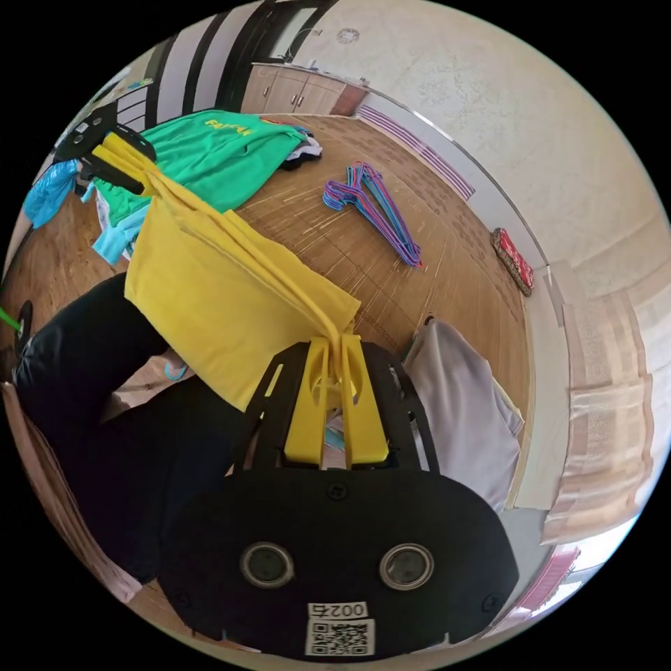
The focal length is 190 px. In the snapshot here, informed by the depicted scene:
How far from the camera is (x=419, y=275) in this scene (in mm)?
521

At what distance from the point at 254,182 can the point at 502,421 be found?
700 mm

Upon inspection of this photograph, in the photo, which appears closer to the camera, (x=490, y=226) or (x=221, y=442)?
(x=221, y=442)

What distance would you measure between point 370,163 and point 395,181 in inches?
5.46

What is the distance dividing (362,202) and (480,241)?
1.065 meters

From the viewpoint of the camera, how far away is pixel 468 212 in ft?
3.651

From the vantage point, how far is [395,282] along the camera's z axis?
0.462m

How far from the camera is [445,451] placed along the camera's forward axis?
6.28 inches

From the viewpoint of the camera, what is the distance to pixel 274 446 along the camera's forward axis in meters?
0.060

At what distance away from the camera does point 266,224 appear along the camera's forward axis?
0.348 metres

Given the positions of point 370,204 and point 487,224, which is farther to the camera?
point 487,224

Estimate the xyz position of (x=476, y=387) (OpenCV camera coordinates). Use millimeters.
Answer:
(191, 65, 223)

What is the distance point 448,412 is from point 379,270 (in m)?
0.363

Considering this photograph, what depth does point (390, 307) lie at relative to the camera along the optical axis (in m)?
0.429

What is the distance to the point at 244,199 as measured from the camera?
33.6 centimetres

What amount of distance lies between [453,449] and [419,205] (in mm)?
918

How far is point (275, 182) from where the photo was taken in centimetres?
39.7

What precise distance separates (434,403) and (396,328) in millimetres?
257

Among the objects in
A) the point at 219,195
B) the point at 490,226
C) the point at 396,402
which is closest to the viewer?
the point at 396,402

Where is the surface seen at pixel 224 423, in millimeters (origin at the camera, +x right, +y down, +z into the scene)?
(-152, 113, 227)

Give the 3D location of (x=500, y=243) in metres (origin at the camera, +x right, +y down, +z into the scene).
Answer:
(1.224, -0.713, 1.045)

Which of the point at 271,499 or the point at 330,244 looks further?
the point at 330,244

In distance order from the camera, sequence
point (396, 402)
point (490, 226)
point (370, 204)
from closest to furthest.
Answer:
1. point (396, 402)
2. point (370, 204)
3. point (490, 226)
